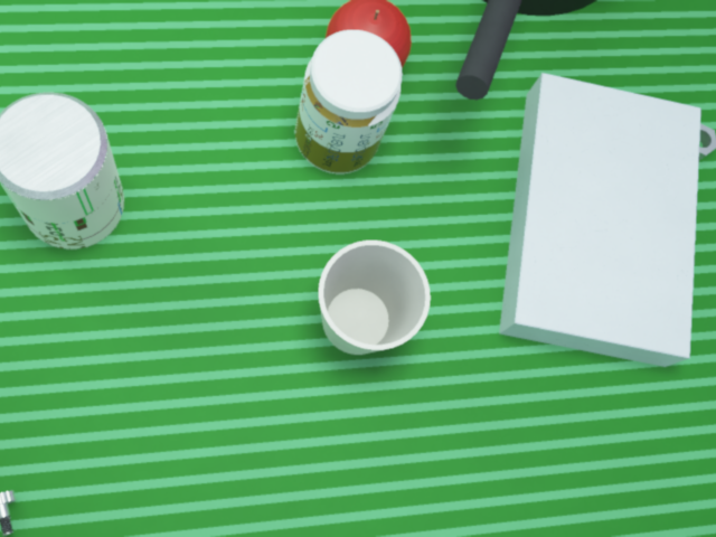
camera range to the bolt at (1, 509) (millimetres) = 557
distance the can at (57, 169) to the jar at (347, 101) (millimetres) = 193
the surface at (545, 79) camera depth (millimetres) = 685
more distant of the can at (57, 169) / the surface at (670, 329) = surface at (670, 329)
